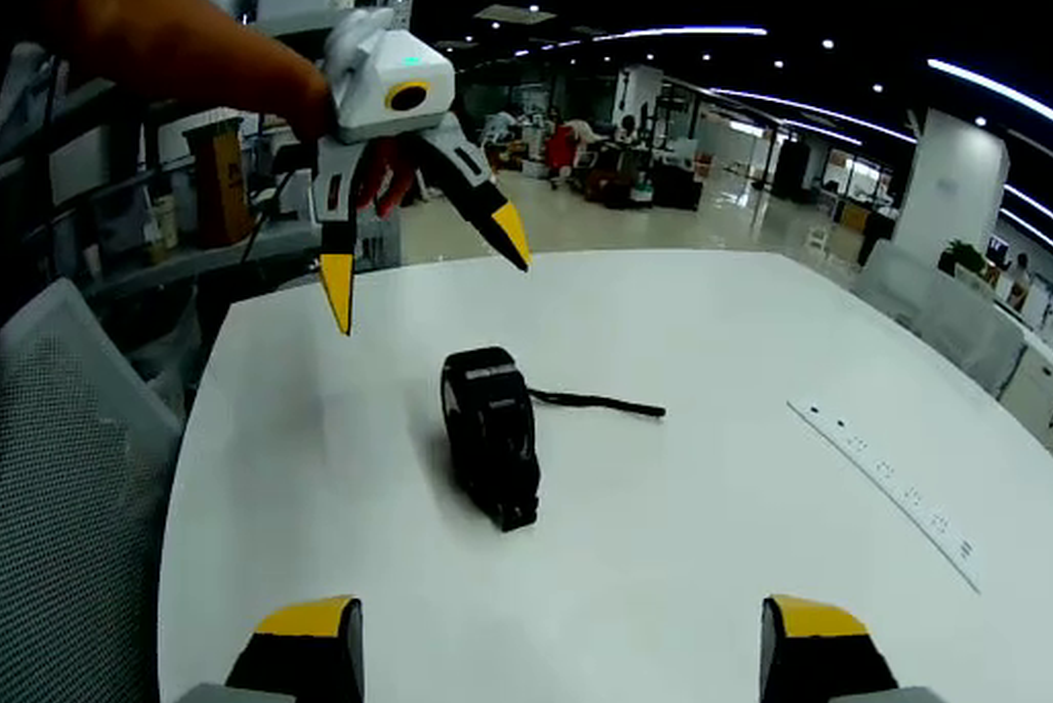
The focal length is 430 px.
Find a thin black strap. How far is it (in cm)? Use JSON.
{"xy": [545, 396], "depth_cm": 37.2}
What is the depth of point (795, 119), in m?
4.566
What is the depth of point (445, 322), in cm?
47.1
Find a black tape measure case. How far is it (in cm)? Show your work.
Location: (482, 386)
Endpoints: (477, 351), (509, 529)
Apparent size = √((509 − 477)² + (529 − 351)²) = 181 px
Actual size ≈ 11.3 cm
Depth = focal length × actual size / apparent size = 430 × 11.3 / 181 = 26.8 cm
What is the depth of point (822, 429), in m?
0.394
